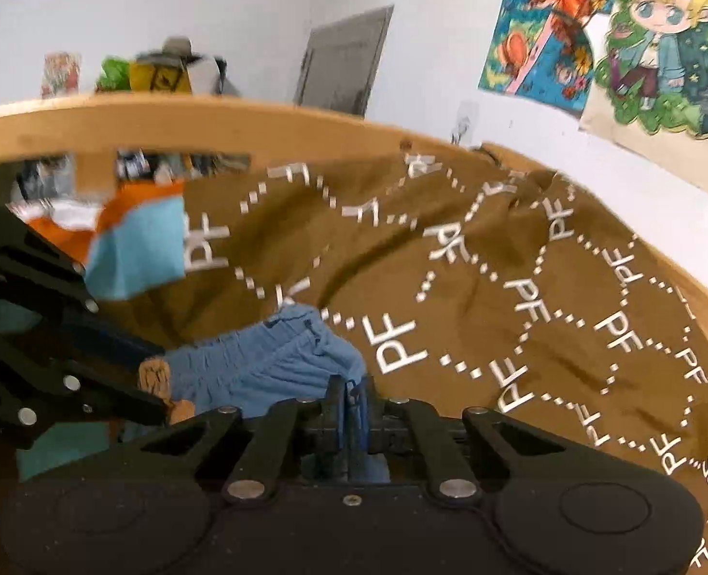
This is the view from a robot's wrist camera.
Query: Estimate depth: the spot at pixel (195, 192). No need to be exact.
Result: about 19 centimetres
Query: Calculate the distance from the spot at pixel (195, 192) to the spot at pixel (266, 253). No need to be exact.
Result: about 6 centimetres
Query: What's the depth of the spot at pixel (167, 136) in this frame? No need to be exact.
Result: about 30 centimetres
